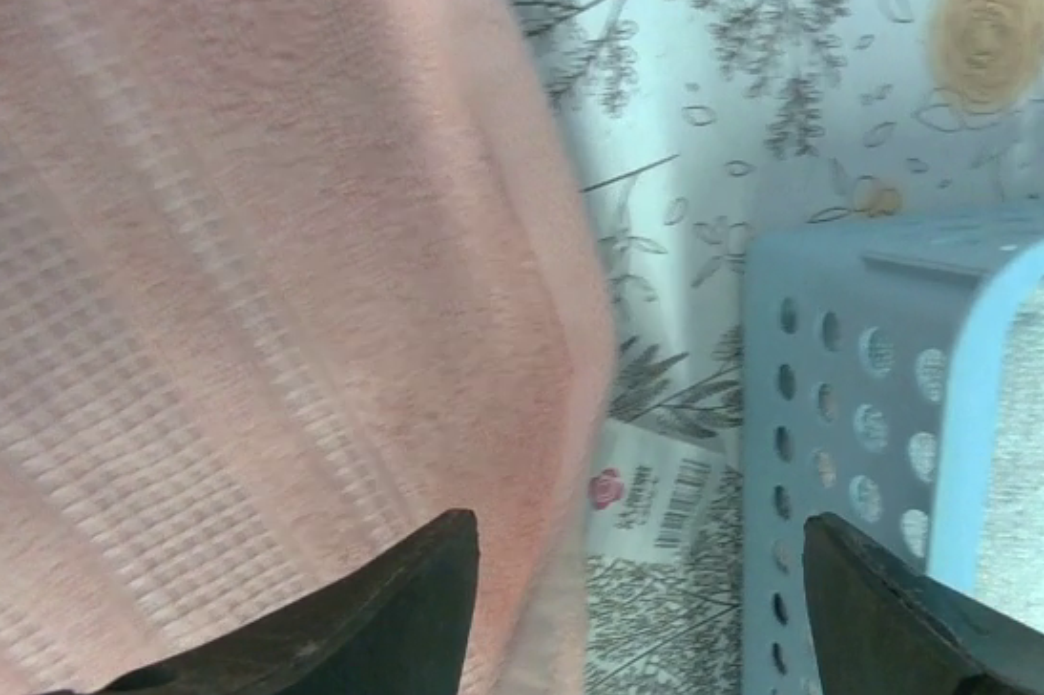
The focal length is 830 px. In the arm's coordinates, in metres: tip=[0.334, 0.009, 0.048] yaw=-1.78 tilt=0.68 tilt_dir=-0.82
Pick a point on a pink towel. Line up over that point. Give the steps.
Pink towel: pixel (222, 327)
Where the gripper would land: (556, 447)
Gap right in the picture ~ -0.065 m
Gap up in the picture ~ 0.034 m
Picture right, in the arm's axes = (cos(yaw), sin(yaw)) = (cos(-1.78), sin(-1.78)) = (-0.208, -0.978)
Picture up, in the arm's axes = (-sin(yaw), cos(yaw)) = (0.978, -0.208)
Move = gap right * picture right + gap up * picture up = -0.065 * (-0.208, -0.978) + 0.034 * (0.978, -0.208) = (0.047, 0.056) m
New position = tip + move = (0.334, 0.009) + (0.047, 0.056) = (0.381, 0.065) m
Distance to move = sqrt(0.047**2 + 0.056**2) = 0.073 m
Lined up before the move (within 0.02 m)? 0.073 >= 0.02, so no
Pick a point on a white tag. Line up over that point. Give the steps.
White tag: pixel (655, 478)
Where the gripper would land: (556, 447)
Gap right in the picture ~ 0.025 m
Gap up in the picture ~ -0.012 m
Picture right, in the arm's axes = (cos(yaw), sin(yaw)) = (cos(-1.78), sin(-1.78)) = (-0.208, -0.978)
Picture up, in the arm's axes = (-sin(yaw), cos(yaw)) = (0.978, -0.208)
Move = gap right * picture right + gap up * picture up = 0.025 * (-0.208, -0.978) + (-0.012) * (0.978, -0.208) = (-0.017, -0.022) m
New position = tip + move = (0.334, 0.009) + (-0.017, -0.022) = (0.317, -0.013) m
Distance to move = sqrt((-0.017)**2 + (-0.022)**2) = 0.028 m
Lined up before the move (within 0.02 m)? 0.028 >= 0.02, so no
